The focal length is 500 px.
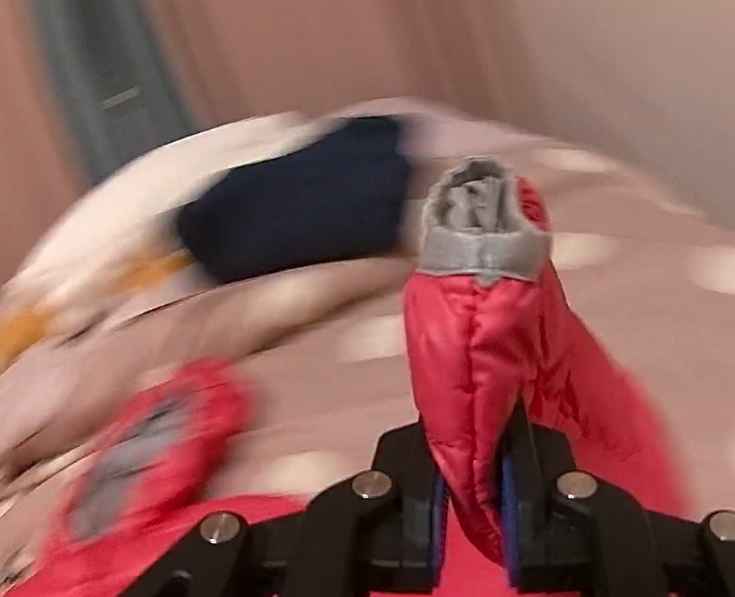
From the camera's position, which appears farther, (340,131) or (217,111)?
(217,111)

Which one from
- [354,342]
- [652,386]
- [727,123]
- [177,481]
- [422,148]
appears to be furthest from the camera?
[727,123]

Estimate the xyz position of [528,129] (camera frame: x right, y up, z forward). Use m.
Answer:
(0.489, 0.527, 1.423)

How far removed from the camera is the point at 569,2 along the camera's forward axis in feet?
3.29

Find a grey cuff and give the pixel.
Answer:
(482, 229)

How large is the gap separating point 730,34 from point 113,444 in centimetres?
107.9

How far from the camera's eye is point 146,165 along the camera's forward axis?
2.414 feet

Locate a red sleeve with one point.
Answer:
(498, 349)

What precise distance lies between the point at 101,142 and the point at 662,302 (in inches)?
54.05

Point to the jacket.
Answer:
[151,544]

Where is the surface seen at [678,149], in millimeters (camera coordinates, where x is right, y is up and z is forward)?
(667, 326, 894)

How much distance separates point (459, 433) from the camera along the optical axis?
0.09 m

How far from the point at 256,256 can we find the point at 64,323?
39.5 centimetres

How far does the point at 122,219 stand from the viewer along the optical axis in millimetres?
698

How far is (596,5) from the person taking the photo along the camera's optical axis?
91.3 centimetres

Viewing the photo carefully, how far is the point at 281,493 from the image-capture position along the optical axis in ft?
1.20

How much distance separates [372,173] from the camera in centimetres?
55.7

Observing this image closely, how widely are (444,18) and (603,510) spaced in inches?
56.50

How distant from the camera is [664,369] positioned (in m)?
0.30
